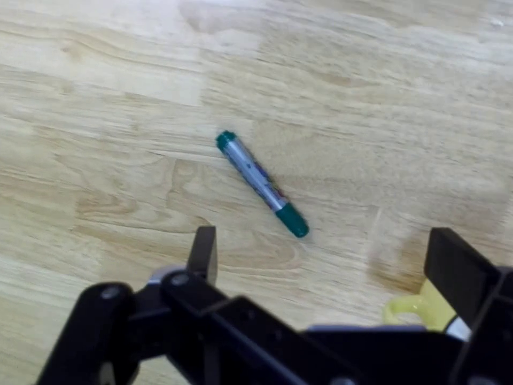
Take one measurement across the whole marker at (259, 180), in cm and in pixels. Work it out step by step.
True size ≈ 11.9 cm
Endpoints: (220, 133), (305, 236)
Size in pixels = √((305 − 220)² + (236 − 133)²) = 134 px
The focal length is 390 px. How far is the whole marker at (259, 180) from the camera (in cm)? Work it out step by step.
Distance = focal length × true size / size in pixels = 390 × 11.9 / 134 = 34.6 cm
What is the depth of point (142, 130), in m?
0.38
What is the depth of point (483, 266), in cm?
12.6
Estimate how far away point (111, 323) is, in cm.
9.6
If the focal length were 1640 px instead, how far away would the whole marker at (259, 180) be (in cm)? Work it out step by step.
Distance = focal length × true size / size in pixels = 1640 × 11.9 / 134 = 145.6 cm
